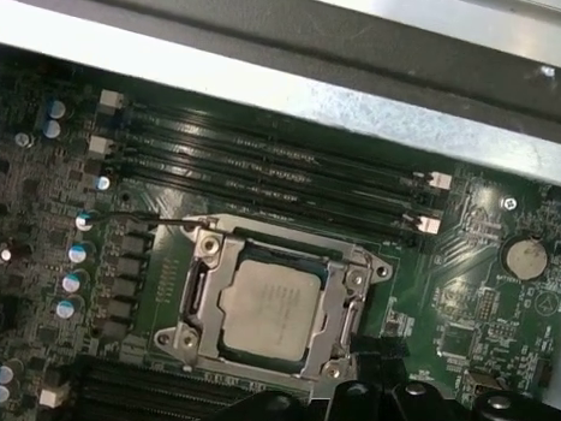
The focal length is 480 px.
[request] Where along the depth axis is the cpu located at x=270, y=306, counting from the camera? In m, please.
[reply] About 0.223 m
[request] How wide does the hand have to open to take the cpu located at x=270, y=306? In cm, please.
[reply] About 4.5 cm
